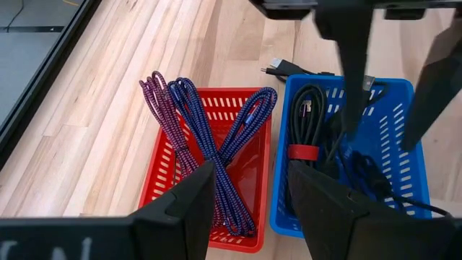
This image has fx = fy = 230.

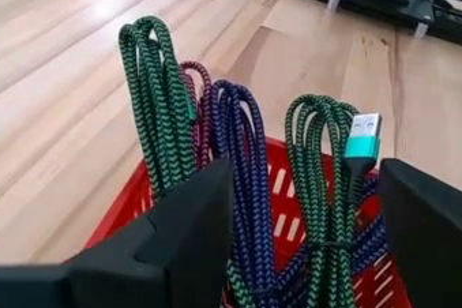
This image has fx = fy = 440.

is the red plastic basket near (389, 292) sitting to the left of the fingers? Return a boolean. false
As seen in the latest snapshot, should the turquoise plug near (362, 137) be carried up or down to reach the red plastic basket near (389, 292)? down
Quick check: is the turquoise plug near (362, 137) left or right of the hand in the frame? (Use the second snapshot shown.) right
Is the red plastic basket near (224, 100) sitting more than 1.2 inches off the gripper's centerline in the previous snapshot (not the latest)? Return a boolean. false
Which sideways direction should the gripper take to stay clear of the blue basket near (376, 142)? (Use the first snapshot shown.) left
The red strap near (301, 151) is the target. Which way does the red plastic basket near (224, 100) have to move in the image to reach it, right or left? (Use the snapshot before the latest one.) right
